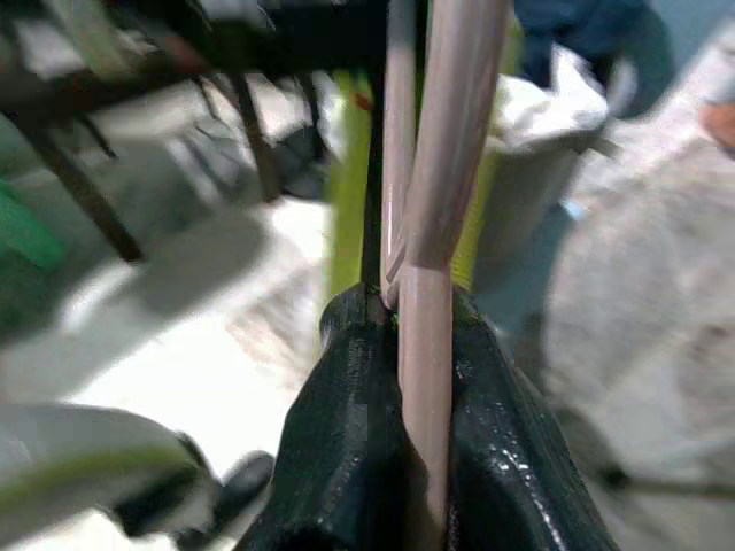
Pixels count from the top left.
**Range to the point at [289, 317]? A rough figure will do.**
around 961mm

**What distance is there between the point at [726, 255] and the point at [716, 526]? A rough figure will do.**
around 546mm

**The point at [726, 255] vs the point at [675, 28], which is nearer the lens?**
the point at [675, 28]

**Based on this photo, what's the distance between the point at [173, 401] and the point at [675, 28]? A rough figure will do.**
around 945mm

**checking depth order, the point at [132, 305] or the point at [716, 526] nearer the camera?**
the point at [716, 526]

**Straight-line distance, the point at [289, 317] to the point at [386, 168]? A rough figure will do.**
around 895mm

